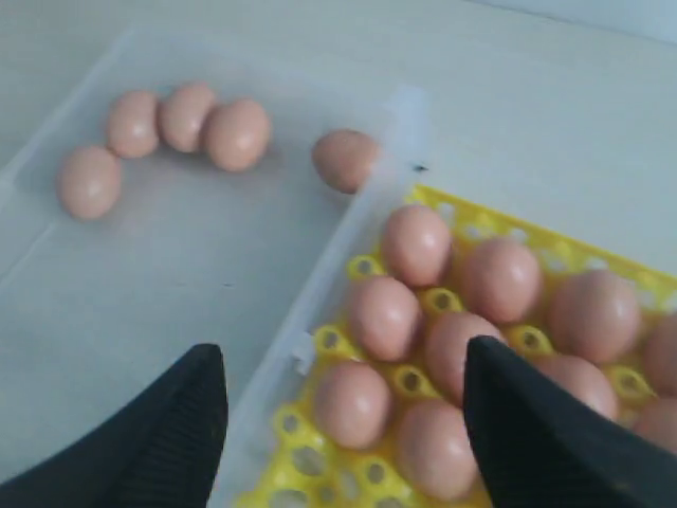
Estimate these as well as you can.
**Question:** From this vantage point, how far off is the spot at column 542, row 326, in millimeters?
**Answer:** Close to 280mm.

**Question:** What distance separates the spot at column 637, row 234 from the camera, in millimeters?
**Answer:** It's roughly 345mm from the lens.

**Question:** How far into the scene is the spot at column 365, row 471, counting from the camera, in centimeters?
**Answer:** Maybe 25.5cm.

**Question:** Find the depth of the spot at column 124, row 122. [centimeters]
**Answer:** Close to 37.9cm.

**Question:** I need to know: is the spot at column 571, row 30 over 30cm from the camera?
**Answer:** yes

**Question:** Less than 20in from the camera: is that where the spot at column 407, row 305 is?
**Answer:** yes

